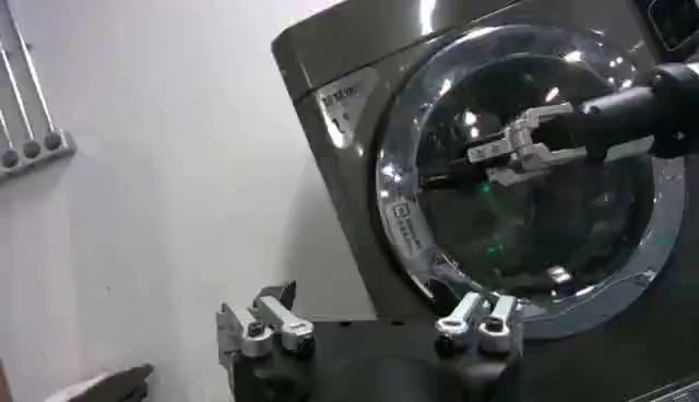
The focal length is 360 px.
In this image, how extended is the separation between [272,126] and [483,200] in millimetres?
893

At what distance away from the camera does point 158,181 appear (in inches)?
54.02

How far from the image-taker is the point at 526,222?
2.273ft

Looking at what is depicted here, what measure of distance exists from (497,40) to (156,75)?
1276mm

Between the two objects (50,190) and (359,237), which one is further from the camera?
(50,190)

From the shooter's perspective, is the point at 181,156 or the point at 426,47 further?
the point at 181,156

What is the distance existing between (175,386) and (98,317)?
399 mm

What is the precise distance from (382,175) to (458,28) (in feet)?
1.052

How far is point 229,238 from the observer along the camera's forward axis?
4.384 feet

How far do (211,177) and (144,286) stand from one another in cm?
48.6

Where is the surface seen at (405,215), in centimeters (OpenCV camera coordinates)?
(9.8, 1.8, 64.2)

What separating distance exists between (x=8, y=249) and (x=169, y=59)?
979mm

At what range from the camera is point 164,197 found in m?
1.367

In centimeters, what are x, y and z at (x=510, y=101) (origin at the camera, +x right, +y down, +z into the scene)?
(29.8, -19.5, 66.8)

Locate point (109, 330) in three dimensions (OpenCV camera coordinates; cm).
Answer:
(-91.6, 47.5, 136.1)

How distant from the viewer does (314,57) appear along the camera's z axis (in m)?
0.699

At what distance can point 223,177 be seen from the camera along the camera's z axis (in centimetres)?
135.0

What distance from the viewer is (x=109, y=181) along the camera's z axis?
139.0 centimetres

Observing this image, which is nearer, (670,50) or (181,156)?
(670,50)

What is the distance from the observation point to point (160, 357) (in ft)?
4.390

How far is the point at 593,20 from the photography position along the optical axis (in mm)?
692
